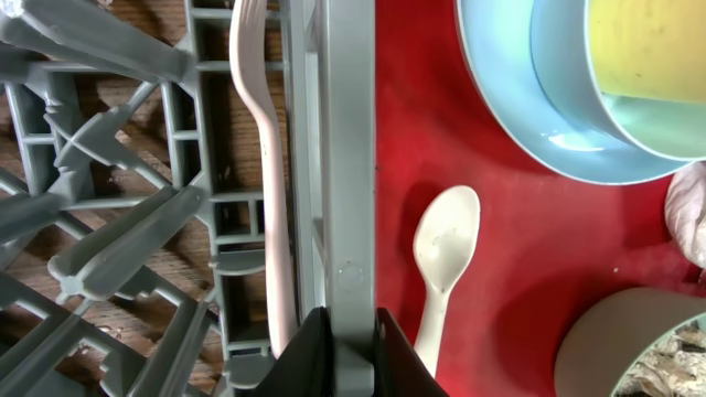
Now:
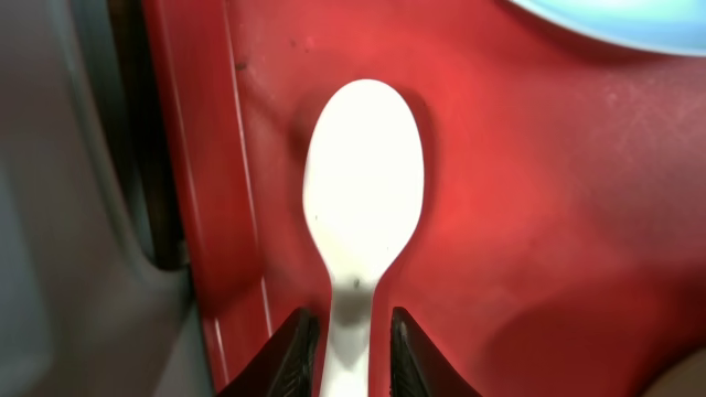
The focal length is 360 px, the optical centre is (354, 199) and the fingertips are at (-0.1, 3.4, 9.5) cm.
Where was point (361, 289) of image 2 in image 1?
[444, 293]
